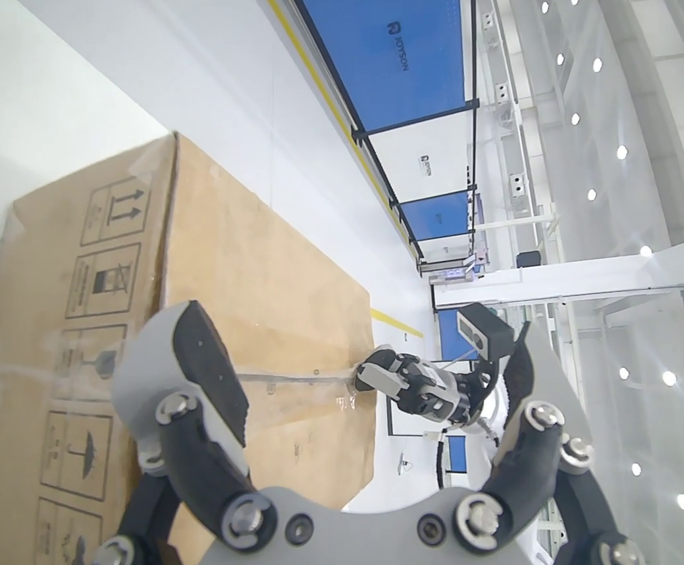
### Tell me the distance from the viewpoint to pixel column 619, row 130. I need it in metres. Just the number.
4.36

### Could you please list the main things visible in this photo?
A cardboard box, gripper fingers, another robot arm, blue and white panels, a yellow floor line and ceiling lights are in view.

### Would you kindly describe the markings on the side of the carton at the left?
It has a row of dark printed handling symbols in rectangular frames, including upward arrows and an umbrella.

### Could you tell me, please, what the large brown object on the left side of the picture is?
A cardboard box

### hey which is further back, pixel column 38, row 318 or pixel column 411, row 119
pixel column 411, row 119

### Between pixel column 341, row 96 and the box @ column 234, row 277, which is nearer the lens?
box @ column 234, row 277

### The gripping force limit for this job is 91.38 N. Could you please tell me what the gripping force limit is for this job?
The gripping force limit for this job is 91.38 N.

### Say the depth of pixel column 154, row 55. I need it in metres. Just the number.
1.04

